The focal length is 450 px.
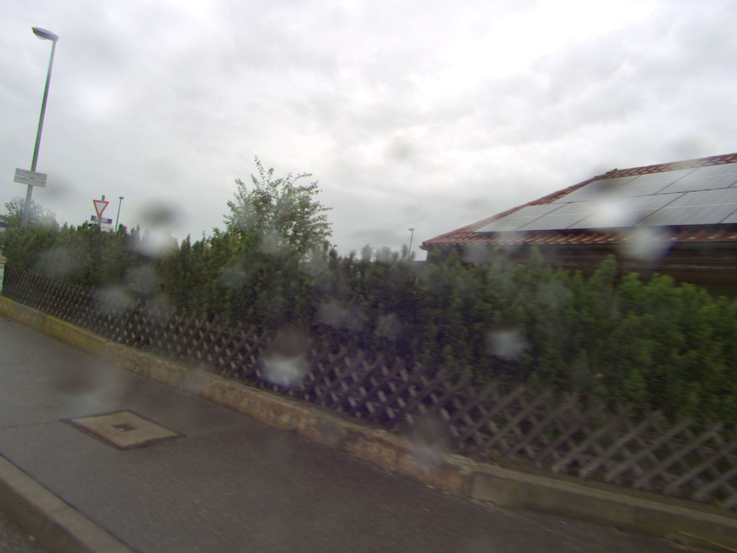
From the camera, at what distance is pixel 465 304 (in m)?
3.89

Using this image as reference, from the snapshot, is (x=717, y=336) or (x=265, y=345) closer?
(x=717, y=336)

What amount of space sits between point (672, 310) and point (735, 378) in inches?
28.1

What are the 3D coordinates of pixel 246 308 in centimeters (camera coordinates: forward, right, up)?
(510, -137, -34)

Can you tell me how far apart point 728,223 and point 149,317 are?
7.13 meters

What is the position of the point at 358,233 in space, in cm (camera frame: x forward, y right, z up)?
(452, -10, 41)

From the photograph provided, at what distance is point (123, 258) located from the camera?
662 centimetres

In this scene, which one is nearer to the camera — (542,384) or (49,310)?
(542,384)

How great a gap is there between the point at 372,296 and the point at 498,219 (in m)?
6.86

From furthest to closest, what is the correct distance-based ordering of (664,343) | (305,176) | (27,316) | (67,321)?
(305,176), (27,316), (67,321), (664,343)

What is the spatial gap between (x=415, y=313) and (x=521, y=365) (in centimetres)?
103

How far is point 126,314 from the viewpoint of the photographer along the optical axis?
227 inches

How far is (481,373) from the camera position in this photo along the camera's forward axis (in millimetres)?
3815

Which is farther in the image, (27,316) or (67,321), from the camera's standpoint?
(27,316)

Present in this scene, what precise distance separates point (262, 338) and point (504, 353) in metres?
2.61

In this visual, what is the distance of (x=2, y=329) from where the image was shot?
7.49m

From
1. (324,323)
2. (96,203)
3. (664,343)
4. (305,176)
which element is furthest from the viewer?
(96,203)

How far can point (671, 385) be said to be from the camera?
3.51m

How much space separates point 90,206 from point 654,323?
71.6 ft

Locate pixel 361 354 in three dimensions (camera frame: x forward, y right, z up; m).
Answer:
(3.97, -0.06, -0.66)

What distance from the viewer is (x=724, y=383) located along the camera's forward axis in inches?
136

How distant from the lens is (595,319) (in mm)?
3746

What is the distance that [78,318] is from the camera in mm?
6579
